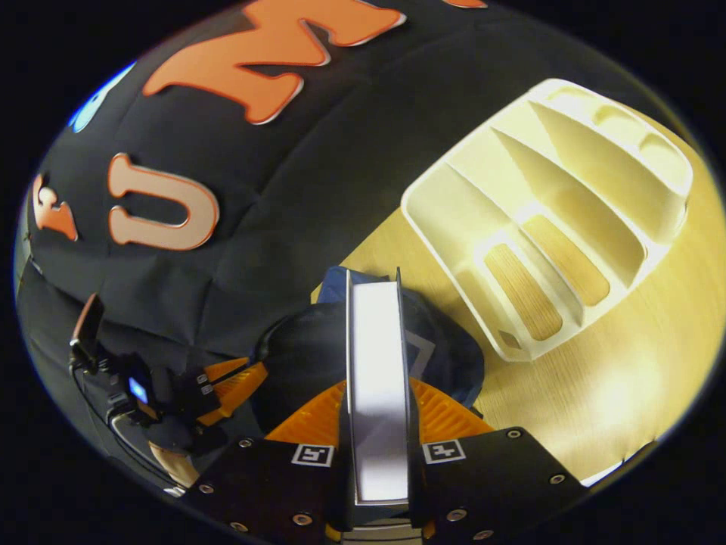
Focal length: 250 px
How far into the scene is the surface at (429, 151), counting from the camera?
A) 42.2 cm
B) 78.7 cm
Answer: A
Find the depth of the surface at (500, 375).
A) 13.0 cm
B) 30.3 cm
C) 19.9 cm
Answer: B
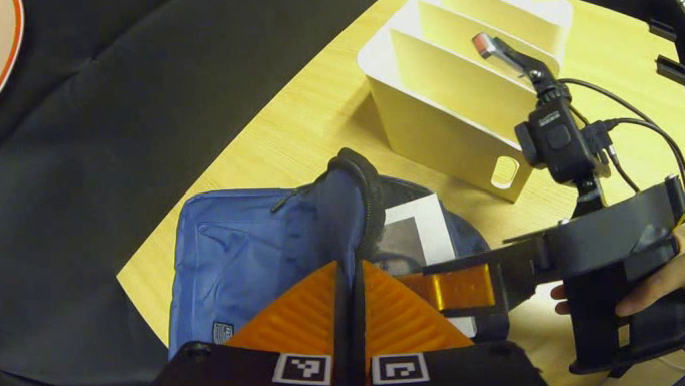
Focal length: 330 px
How far into the scene is the surface at (531, 139), counting from the camera?
A) 21.0 cm
B) 14.1 cm
Answer: A
Find the depth of the surface at (231, 9).
A) 293.1 cm
B) 72.0 cm
C) 35.7 cm
D) 145.3 cm
Answer: C
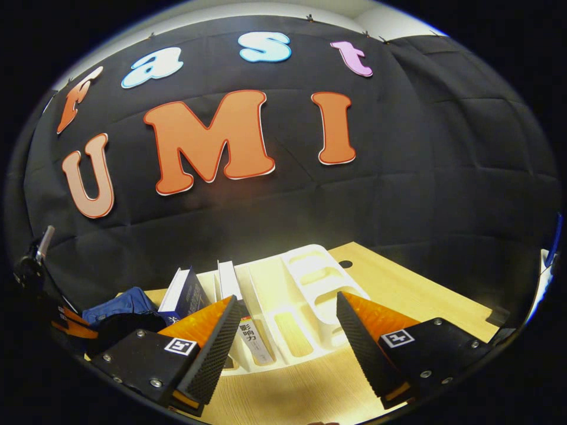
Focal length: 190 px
How far into the scene is the surface at (140, 177), counting from the camera?
A) 42.8 cm
B) 22.0 cm
Answer: A
Find the depth of the surface at (350, 147).
A) 60.7 cm
B) 129.7 cm
Answer: A
